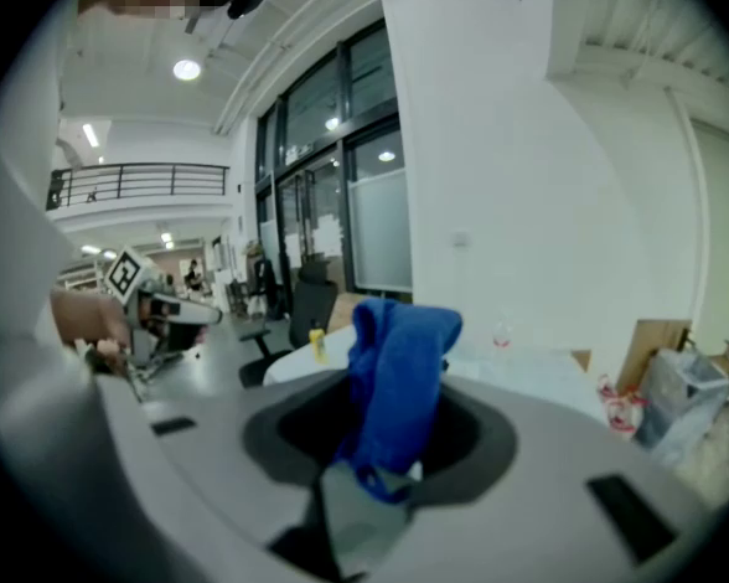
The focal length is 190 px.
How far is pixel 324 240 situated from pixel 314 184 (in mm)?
872

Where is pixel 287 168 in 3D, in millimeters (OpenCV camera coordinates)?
(-1342, -2045, 2661)

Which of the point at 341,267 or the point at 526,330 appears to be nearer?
the point at 526,330

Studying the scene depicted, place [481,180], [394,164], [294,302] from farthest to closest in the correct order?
1. [394,164]
2. [294,302]
3. [481,180]

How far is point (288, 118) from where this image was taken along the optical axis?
8.934 feet

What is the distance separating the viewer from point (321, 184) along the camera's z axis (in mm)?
2369

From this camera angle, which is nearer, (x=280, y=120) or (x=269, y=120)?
(x=280, y=120)

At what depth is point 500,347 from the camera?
530 millimetres

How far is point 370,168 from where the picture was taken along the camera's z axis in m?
1.931

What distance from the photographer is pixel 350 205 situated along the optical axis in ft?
6.935

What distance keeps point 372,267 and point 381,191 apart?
859mm

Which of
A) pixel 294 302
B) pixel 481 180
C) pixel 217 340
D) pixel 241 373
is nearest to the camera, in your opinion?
pixel 481 180

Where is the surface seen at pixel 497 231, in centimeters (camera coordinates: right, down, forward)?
(86.2, -38.2, 99.9)

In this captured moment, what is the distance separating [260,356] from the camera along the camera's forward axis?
7.393 ft

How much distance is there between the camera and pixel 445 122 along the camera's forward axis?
978mm

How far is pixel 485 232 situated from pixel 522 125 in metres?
0.791

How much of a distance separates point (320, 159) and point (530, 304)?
2.879 meters

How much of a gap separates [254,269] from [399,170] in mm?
2652

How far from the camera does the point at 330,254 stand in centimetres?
249.9

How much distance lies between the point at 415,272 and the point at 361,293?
3.449 ft

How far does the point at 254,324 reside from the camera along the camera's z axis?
3372 mm

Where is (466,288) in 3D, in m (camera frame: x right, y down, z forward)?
(0.729, -0.015, 1.219)

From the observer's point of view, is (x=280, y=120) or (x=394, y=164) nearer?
(x=394, y=164)
